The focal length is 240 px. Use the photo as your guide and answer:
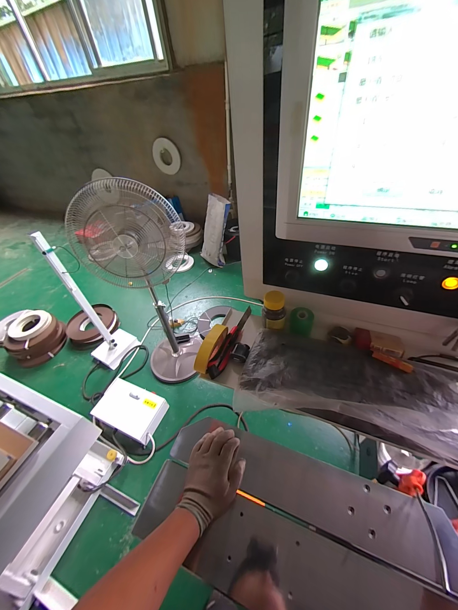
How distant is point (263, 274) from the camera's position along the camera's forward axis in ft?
1.915

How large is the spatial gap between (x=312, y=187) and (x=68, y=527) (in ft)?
5.573

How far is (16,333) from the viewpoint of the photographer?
1.700 m

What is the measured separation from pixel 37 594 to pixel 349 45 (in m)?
1.866

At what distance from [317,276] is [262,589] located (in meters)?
0.937

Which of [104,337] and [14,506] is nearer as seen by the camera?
[14,506]

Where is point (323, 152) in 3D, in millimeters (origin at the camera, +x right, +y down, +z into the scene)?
(150, -241, 373)

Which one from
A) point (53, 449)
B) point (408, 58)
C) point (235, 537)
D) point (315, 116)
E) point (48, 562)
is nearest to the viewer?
point (408, 58)

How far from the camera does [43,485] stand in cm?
62.8

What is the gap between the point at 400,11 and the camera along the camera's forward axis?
0.850 feet

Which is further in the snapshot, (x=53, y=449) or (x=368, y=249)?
(x=53, y=449)

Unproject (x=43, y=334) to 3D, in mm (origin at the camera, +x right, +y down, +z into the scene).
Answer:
(-1410, 223, 1787)

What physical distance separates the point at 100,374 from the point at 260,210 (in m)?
1.711

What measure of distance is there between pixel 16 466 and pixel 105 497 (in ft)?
2.749

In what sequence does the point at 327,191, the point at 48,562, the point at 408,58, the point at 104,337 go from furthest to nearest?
the point at 104,337 → the point at 48,562 → the point at 327,191 → the point at 408,58

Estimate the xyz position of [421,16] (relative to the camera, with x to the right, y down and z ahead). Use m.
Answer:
(0.209, -0.314, 0.256)

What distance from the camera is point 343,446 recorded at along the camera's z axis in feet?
4.318

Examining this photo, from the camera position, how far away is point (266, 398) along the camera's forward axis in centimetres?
43.9

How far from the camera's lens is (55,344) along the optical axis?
1.820 meters

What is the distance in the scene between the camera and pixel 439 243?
385 millimetres

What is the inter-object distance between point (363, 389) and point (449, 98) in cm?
43.4

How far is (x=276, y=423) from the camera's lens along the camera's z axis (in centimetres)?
143.5

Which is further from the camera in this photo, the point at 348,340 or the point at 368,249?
the point at 348,340
